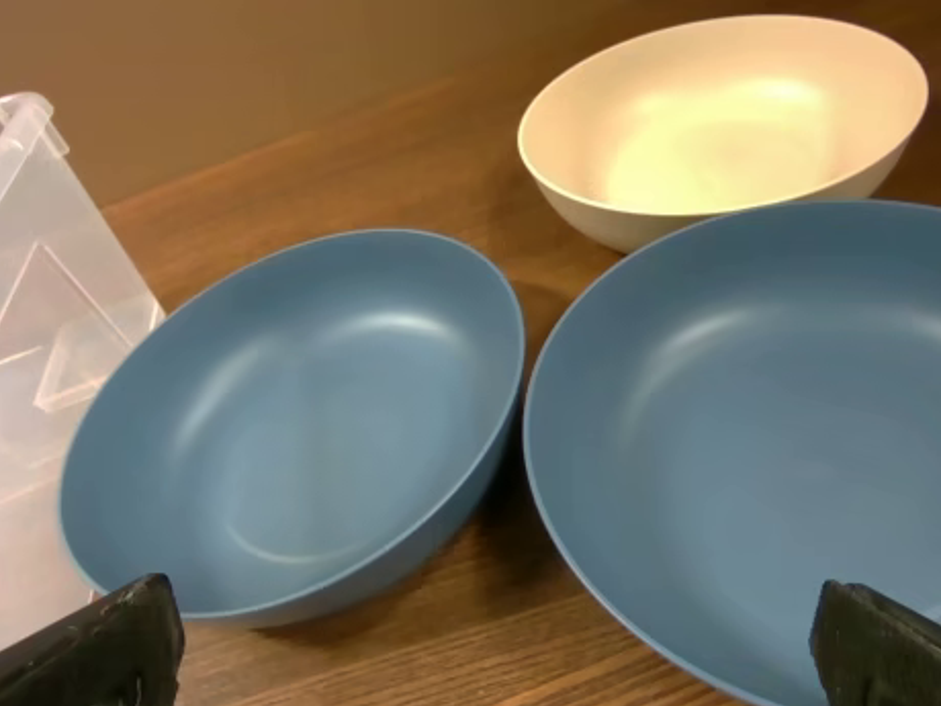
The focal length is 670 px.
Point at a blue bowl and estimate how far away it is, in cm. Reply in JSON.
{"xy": [285, 453], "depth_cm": 31.1}
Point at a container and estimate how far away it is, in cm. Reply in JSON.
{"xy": [13, 307], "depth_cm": 27.9}
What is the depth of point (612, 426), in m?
0.262
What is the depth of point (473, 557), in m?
0.251
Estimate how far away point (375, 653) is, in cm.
23.5
